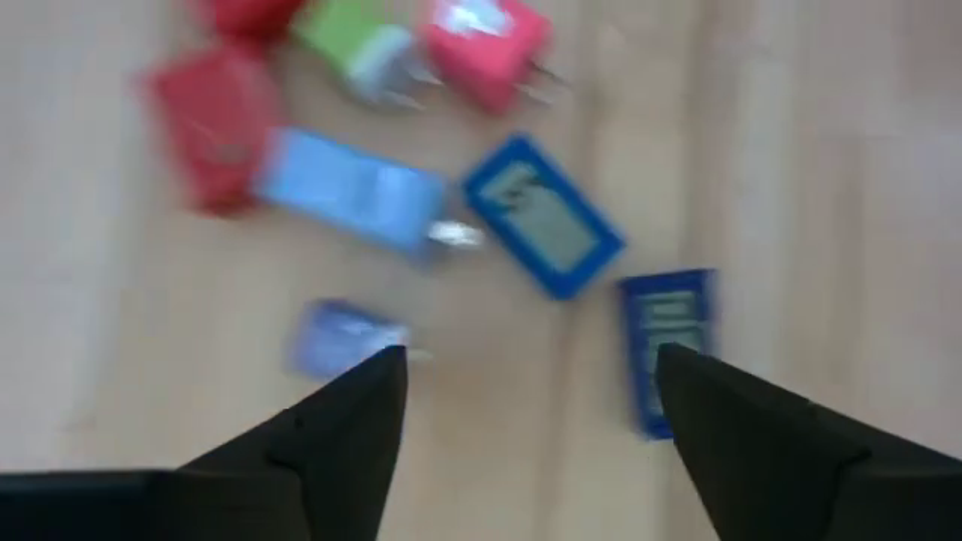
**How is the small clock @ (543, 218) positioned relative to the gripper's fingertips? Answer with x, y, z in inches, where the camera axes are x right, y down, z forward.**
(0.5, -1.6, 3.3)

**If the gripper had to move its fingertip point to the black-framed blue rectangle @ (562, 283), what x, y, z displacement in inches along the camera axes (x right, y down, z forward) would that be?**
(0.8, -0.6, 3.3)

